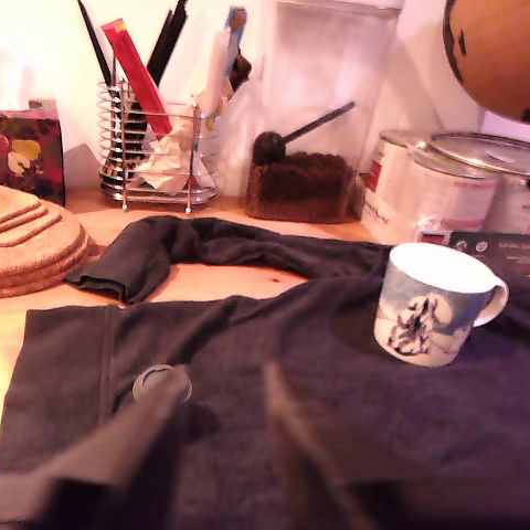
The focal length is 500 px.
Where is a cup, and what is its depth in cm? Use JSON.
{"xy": [441, 293], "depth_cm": 39.0}
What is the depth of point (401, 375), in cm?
41.0
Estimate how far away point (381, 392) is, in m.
0.389
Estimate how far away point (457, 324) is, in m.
0.403
